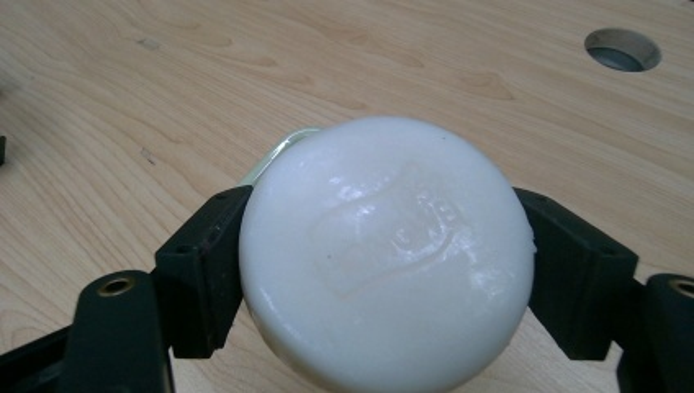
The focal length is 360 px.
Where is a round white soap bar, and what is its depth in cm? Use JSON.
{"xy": [388, 249], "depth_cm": 7.1}
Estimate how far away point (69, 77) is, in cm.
28.6
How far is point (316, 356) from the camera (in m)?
0.065
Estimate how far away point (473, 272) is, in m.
0.070
